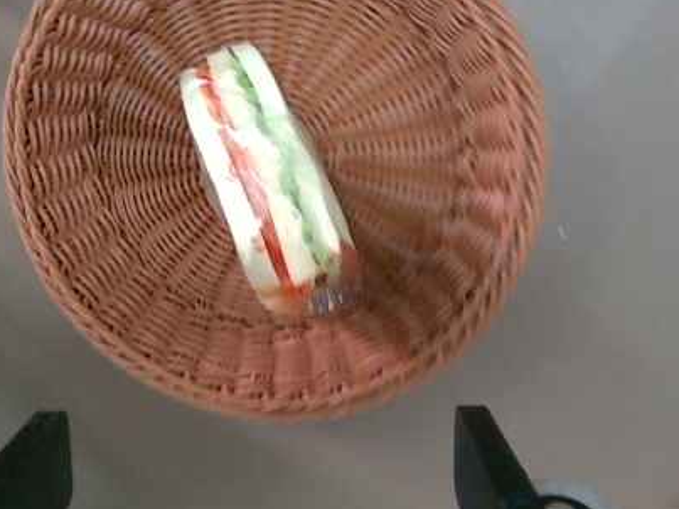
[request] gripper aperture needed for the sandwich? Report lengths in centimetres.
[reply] 4.9 cm
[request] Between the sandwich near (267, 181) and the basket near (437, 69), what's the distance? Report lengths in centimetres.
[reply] 13.2 cm
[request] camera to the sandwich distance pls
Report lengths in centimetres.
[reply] 30.2 cm
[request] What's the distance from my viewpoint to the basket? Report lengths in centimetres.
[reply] 37.1 cm
